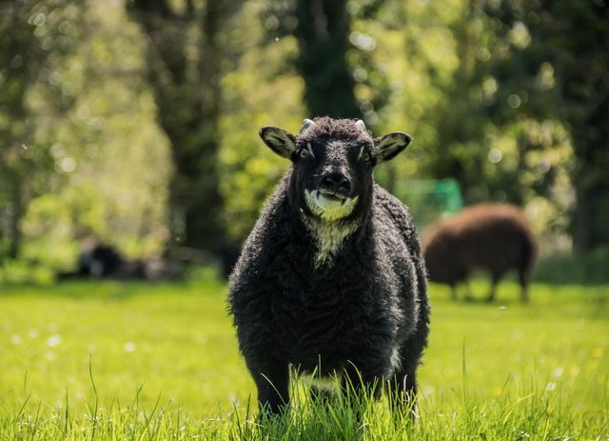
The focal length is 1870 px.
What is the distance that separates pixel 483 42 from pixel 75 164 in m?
23.1

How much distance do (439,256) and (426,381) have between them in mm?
22252

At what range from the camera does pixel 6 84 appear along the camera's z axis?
25.4 meters

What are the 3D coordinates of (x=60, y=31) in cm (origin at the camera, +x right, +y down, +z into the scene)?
(-452, -349, 3453)

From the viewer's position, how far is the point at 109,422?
9469mm

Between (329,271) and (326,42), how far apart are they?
1393 inches

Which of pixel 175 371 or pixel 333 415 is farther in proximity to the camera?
pixel 175 371

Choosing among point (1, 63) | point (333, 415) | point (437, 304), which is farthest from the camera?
point (437, 304)

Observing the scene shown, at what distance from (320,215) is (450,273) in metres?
29.5

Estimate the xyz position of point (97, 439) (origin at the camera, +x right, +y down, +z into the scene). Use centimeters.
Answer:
(-100, 106, 901)

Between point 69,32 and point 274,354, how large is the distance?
31.8m

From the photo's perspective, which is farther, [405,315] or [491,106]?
[491,106]

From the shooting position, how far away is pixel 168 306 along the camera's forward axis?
33375mm

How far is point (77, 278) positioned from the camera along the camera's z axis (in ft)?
170

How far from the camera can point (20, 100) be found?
1176 inches

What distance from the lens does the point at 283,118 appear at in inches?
2357

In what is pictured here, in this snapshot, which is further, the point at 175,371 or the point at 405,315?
the point at 175,371

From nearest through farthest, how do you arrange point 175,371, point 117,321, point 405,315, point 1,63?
point 405,315, point 175,371, point 1,63, point 117,321

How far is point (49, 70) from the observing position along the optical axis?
39.4 meters

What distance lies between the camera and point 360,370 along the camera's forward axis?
33.9 feet

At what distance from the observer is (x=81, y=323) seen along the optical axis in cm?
2625

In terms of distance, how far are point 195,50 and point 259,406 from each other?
147 feet

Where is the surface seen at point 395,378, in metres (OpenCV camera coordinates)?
(0.59, 1.02, 12.07)
